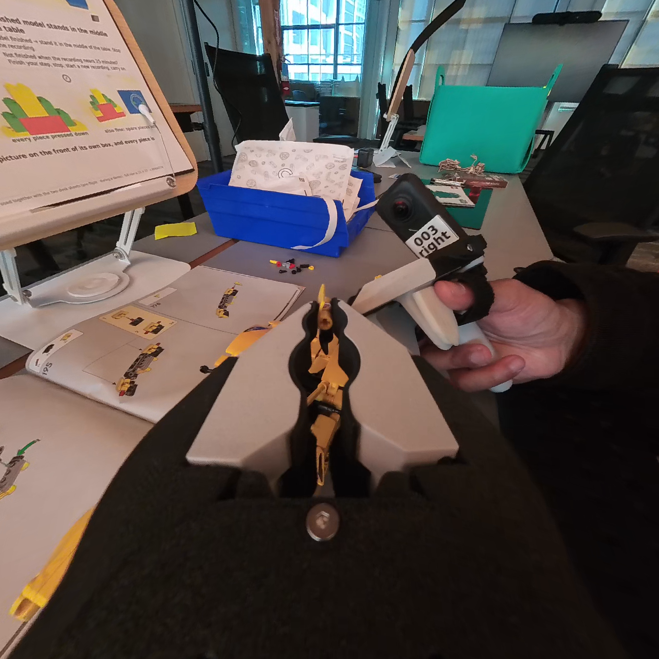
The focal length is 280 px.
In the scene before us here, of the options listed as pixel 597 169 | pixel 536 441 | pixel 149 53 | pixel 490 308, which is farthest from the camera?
pixel 149 53

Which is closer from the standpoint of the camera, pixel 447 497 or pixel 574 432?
pixel 447 497

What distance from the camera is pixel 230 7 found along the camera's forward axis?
4195mm

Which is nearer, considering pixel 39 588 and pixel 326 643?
pixel 326 643

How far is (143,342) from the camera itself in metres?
0.307

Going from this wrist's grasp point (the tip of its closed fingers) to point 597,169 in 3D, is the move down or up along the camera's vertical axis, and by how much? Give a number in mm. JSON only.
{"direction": "up", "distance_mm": 503}

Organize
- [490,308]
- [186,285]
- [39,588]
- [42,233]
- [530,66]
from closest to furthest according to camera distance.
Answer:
[39,588] → [490,308] → [42,233] → [186,285] → [530,66]

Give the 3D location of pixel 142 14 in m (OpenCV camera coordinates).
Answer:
(-2.141, -3.611, 3.167)

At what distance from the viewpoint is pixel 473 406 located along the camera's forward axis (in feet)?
0.253

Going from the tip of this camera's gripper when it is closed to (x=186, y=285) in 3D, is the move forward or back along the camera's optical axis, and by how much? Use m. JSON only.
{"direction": "forward", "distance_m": 0.263}

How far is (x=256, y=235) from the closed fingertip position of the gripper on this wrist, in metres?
0.433

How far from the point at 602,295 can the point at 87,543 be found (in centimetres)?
31.2

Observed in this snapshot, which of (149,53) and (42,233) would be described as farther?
(149,53)

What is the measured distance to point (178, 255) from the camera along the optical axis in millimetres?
493

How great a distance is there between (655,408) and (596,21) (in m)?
6.852

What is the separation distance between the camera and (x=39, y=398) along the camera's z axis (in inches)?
9.60

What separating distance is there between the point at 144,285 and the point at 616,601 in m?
0.546

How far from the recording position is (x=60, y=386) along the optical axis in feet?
0.869

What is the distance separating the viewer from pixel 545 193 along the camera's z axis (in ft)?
3.350

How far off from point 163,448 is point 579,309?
11.36 inches

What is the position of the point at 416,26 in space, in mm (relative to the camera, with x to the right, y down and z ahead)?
(1528, -5298, 4836)

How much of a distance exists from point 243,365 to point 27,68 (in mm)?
399

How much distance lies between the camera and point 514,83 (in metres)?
4.677

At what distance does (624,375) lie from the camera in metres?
0.222

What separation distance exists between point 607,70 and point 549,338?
1.324 meters

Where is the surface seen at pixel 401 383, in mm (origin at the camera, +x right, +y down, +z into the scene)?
(22, 17, 84)

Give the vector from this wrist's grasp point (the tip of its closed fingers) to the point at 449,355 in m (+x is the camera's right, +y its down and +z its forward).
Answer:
(0.093, 0.035, 0.062)
